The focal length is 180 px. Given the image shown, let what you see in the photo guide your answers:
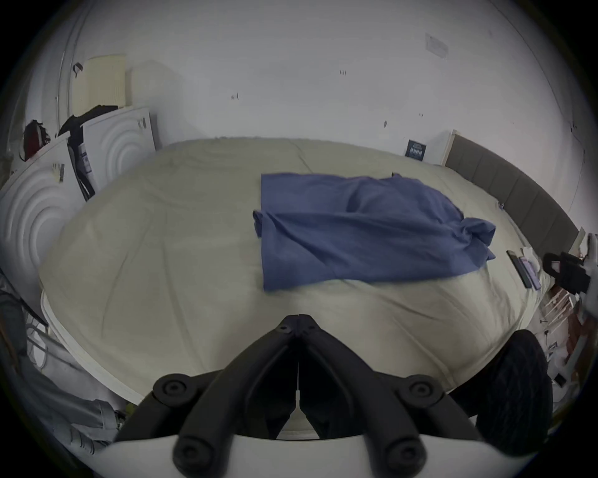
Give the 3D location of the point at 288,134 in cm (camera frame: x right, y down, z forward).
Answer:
(-7.1, -66.7, 99.9)

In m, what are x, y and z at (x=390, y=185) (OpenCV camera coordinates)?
(0.258, -0.156, 0.445)

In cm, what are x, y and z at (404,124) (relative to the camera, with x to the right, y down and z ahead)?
(73.0, -80.6, 92.0)

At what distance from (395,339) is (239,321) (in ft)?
0.590

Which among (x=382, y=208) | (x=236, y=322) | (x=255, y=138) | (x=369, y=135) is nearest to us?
(x=236, y=322)

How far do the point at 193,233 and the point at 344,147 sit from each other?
841mm

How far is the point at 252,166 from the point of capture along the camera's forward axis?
500 millimetres

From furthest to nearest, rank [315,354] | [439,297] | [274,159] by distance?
[274,159]
[439,297]
[315,354]

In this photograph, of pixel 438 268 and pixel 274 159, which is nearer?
pixel 438 268

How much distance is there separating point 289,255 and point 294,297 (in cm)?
5.6

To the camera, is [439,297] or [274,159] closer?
[439,297]

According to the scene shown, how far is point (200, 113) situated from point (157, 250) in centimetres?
113.3

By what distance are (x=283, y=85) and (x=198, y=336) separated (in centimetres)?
120.4

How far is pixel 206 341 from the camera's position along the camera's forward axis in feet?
0.491

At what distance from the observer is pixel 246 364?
0.058m

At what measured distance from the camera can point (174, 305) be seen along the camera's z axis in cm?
17.1

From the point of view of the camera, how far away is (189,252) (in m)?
0.235

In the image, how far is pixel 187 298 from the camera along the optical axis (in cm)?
18.2

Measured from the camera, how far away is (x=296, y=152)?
648mm

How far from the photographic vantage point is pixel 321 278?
8.76 inches

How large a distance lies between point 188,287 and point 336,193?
1.111 ft

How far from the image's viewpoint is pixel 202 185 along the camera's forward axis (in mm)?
391

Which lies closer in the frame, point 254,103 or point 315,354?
point 315,354
